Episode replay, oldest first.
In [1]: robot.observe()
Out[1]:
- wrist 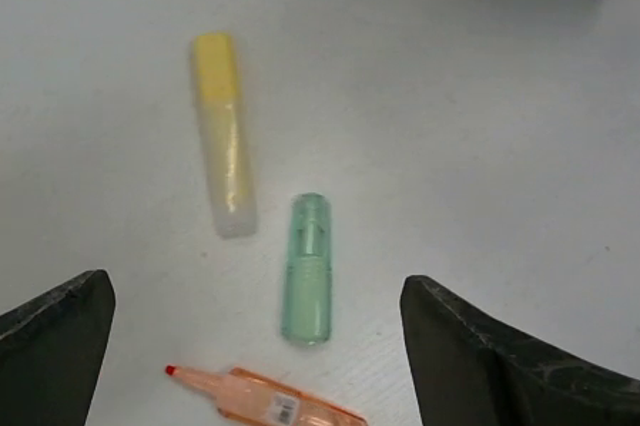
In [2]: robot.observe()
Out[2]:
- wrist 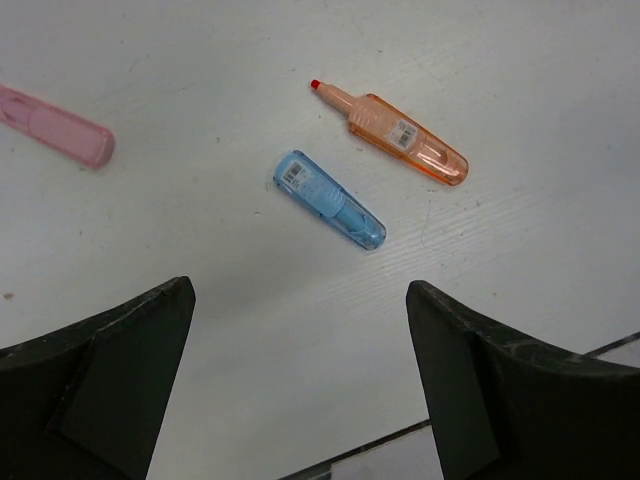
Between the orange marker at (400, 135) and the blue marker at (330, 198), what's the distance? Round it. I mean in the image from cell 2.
Close to 0.06 metres.

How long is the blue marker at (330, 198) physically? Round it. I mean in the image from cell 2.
0.09 metres end to end.

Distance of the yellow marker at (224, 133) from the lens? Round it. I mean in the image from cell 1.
The depth is 0.32 metres.

